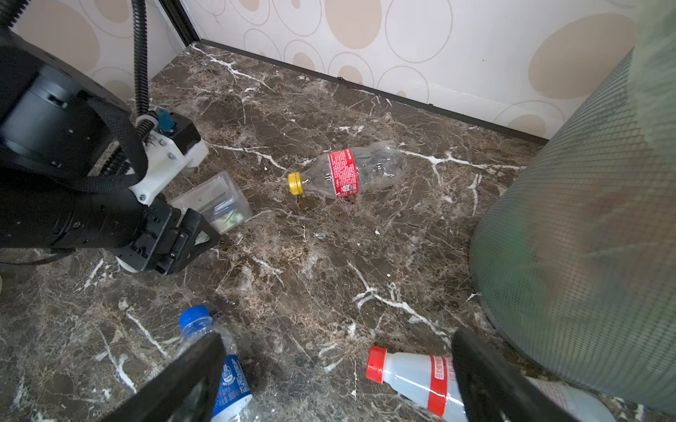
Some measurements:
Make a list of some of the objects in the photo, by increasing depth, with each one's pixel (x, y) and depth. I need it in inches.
- plastic bottle with red cap: [430, 382], 8.8 in
- clear bottle with blue cap: [234, 394], 8.8 in
- clear plastic cup: [219, 199], 12.1 in
- clear bottle with yellow cap: [344, 173], 12.2 in

